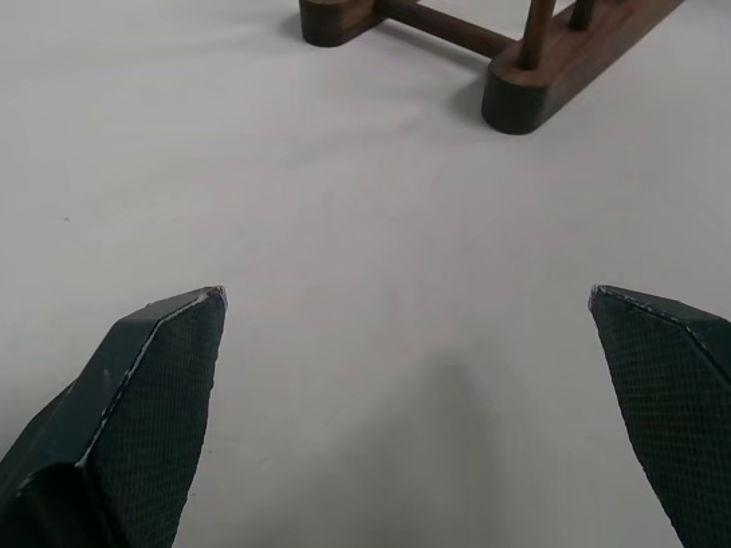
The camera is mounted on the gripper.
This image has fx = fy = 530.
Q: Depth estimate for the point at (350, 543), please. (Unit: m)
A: Approximately 0.104 m
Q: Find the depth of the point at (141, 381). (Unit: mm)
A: Approximately 67 mm
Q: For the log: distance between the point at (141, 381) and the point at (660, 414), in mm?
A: Approximately 75 mm
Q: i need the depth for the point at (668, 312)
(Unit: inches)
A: Approximately 3.2 in
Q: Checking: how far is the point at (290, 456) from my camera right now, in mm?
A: Approximately 115 mm
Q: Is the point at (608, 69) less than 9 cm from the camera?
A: No
